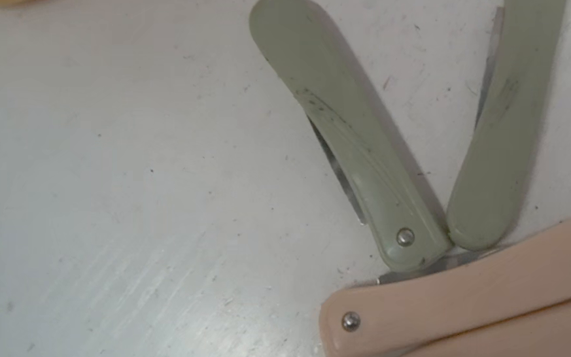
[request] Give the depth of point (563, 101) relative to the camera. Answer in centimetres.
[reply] 13.6
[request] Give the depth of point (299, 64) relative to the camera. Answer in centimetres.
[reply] 15.0
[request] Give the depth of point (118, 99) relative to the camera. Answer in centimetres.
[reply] 17.7
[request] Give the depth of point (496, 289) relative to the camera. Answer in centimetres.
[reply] 12.4
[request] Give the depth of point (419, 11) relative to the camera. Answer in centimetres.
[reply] 15.4
